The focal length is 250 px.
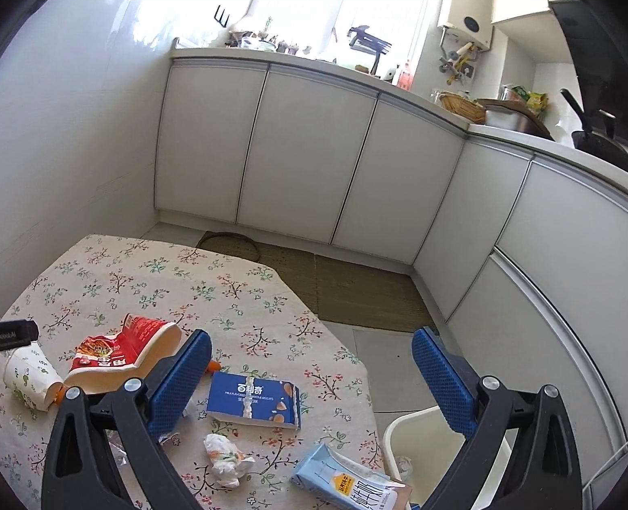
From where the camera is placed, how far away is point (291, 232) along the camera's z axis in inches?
39.99

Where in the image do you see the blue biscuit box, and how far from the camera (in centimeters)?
[254,400], 23.3 centimeters

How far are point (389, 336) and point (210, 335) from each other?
2.082 feet

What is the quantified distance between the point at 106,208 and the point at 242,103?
1.925 ft

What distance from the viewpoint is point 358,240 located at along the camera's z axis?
1.039m

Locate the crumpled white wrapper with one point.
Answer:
[226,460]

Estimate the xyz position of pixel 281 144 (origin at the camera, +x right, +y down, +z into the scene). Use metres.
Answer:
(-0.117, -0.396, 0.831)

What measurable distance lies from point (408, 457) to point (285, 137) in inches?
39.23

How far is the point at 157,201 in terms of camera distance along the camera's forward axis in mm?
920

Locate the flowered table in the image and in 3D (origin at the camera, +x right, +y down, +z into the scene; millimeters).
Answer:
(163, 274), at (-253, 31, 364)

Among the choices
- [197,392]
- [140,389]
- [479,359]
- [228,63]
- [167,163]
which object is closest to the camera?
[140,389]

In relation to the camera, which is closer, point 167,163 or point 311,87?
point 311,87

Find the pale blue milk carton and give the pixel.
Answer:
(349,487)

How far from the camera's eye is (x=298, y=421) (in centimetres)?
23.5

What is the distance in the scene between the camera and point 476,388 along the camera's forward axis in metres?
0.061

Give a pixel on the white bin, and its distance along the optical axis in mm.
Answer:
(398, 430), 263 mm

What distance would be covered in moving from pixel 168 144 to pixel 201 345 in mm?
999

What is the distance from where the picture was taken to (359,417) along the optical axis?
0.260 metres

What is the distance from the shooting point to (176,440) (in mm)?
174

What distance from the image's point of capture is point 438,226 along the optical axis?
3.113 ft

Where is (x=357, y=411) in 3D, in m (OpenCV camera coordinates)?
(0.055, 0.196, 0.267)
